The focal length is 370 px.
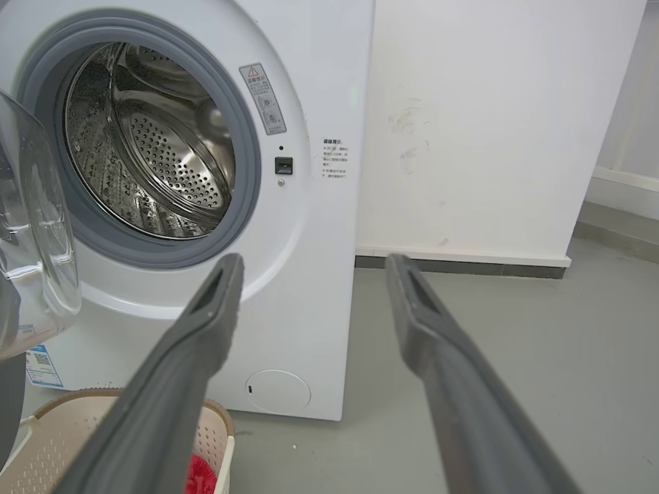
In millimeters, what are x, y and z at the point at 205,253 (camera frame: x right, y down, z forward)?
(-182, 10, 523)

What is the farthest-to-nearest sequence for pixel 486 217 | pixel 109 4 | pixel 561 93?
pixel 486 217 > pixel 561 93 > pixel 109 4

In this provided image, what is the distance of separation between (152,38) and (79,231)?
304 millimetres

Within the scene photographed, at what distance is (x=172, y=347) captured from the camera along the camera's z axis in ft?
0.26

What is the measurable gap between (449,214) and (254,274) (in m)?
0.72

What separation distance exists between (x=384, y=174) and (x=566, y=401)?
0.67 metres

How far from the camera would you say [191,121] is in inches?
31.53

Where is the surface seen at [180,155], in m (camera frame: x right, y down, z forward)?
(-0.350, -0.212, 0.832)

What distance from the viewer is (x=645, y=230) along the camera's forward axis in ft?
4.49

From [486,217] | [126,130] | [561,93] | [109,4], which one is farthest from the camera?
[486,217]

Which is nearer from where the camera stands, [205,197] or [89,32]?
[89,32]

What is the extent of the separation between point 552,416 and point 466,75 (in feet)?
2.55

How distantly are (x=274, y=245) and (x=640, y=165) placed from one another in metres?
1.57

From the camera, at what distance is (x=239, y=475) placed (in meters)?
0.58

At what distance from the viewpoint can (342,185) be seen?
44.6cm

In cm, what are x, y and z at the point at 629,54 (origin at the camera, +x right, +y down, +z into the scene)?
(69.9, -45.0, 86.6)

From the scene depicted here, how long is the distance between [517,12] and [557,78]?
0.19 metres

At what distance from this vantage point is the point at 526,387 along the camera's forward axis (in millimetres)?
771

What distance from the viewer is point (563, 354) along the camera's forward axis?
0.87 m

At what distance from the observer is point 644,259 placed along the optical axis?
1288 millimetres

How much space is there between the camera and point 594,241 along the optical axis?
1.40 meters

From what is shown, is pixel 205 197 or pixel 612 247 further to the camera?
pixel 612 247

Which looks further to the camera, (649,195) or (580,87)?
(649,195)
